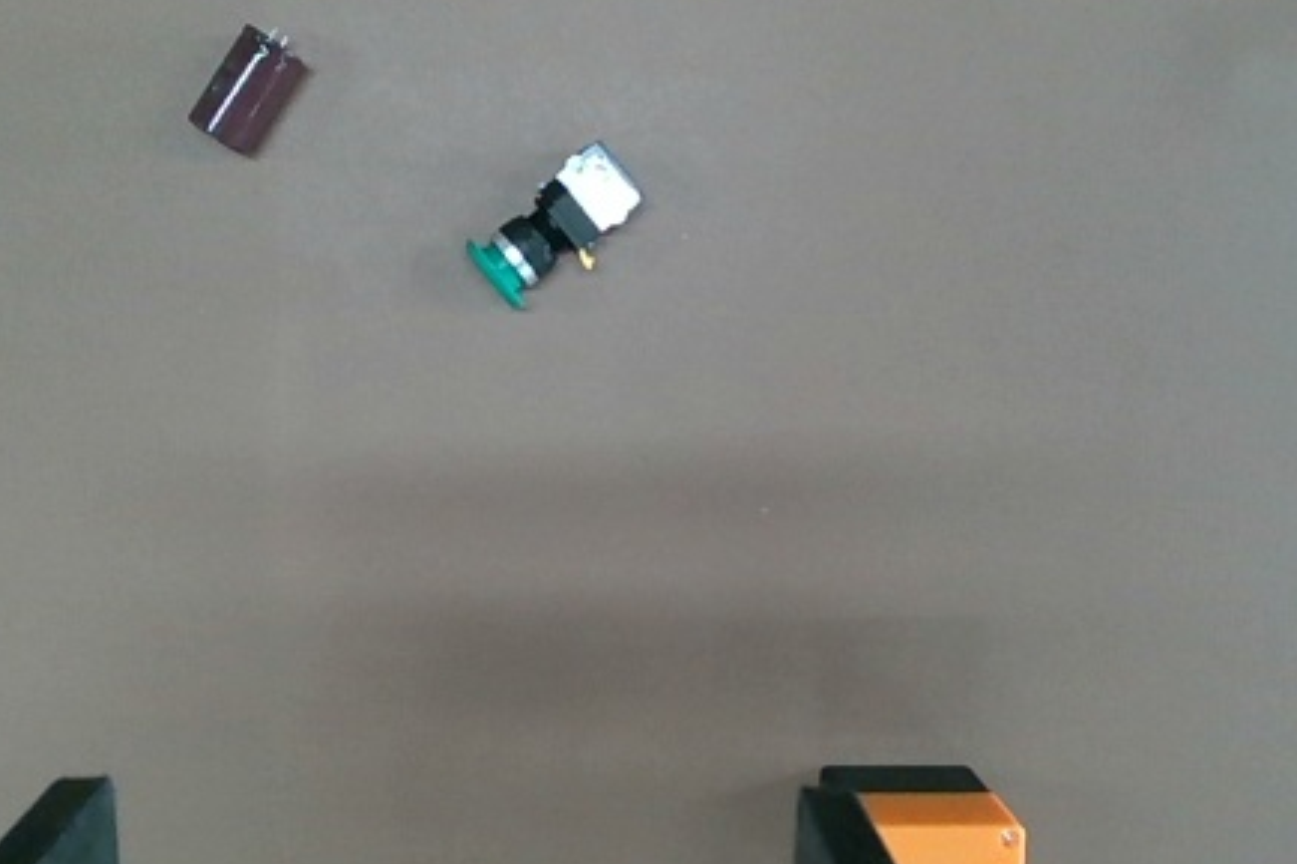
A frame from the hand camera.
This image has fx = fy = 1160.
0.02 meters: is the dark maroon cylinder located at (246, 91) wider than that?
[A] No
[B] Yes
[B]
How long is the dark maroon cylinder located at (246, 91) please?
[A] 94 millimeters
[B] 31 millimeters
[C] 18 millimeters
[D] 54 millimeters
[D]
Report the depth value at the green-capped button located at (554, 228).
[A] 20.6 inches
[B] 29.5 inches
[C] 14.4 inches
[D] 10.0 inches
[A]
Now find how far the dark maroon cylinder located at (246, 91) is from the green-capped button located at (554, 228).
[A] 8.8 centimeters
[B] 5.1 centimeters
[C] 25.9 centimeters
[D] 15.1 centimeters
[D]
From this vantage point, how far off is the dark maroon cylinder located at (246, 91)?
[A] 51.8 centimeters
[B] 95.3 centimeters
[A]
